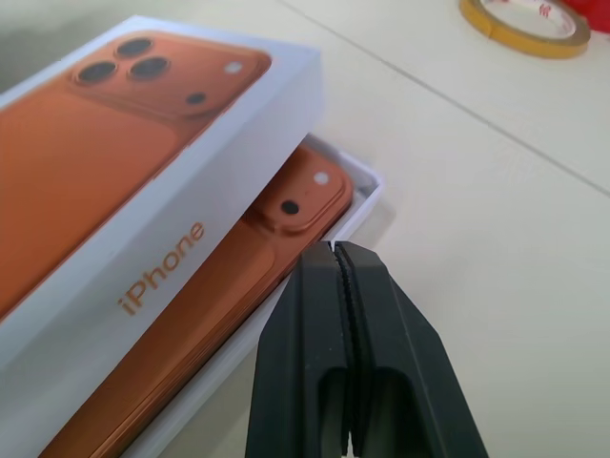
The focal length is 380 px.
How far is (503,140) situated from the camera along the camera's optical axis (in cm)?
22.4

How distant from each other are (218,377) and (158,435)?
0.022m

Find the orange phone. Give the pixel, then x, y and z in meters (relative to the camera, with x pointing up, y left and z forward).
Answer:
(291,214), at (0.006, 0.003, 0.145)

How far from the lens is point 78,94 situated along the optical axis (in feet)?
0.449

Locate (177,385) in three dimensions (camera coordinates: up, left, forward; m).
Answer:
(-0.045, 0.035, 0.107)

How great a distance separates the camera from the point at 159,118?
4.85 inches

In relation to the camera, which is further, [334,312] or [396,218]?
[396,218]

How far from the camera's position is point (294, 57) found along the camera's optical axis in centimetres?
14.0

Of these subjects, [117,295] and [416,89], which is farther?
[416,89]

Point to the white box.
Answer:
[369, 187]

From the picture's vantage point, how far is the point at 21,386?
78 millimetres

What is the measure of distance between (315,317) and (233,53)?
0.385 ft

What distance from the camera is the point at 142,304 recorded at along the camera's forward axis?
10.0 cm

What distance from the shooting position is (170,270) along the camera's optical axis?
0.107 meters

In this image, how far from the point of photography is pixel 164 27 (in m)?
0.163

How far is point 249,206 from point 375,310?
0.088 m

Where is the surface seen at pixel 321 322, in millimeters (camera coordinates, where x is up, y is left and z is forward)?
(-16, -4, 65)

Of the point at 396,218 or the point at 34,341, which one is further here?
the point at 396,218

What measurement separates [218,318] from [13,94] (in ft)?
0.377
